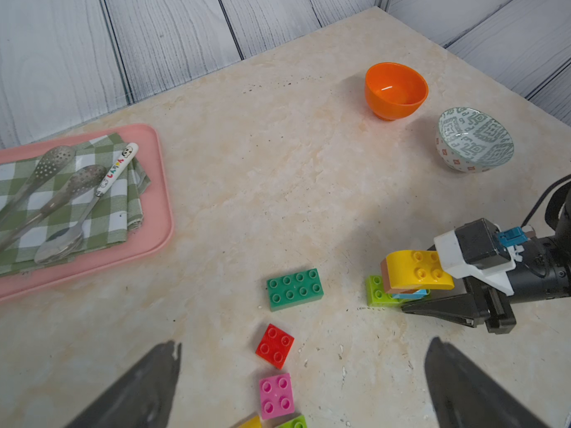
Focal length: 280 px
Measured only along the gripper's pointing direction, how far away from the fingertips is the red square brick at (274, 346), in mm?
133 millimeters along the approach axis.
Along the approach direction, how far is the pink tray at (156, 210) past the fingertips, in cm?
Approx. 25.9 centimeters.
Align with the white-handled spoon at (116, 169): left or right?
Left.
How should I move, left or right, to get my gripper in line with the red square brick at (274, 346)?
For the red square brick at (274, 346), it's left.
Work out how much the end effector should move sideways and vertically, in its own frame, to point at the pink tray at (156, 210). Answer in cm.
The gripper should go 18.5 centimeters left and 9.8 centimeters down.
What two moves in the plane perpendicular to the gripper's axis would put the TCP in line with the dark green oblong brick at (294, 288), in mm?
Move 1 millimeter left and 150 millimeters down.
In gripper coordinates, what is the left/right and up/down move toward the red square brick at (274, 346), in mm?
You'd move 22 millimeters left and 180 millimeters down.
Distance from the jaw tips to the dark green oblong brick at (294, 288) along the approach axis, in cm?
18.1 centimeters in the pointing direction.
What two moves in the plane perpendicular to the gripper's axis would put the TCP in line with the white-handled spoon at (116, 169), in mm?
Shift 240 millimeters left and 53 millimeters down.
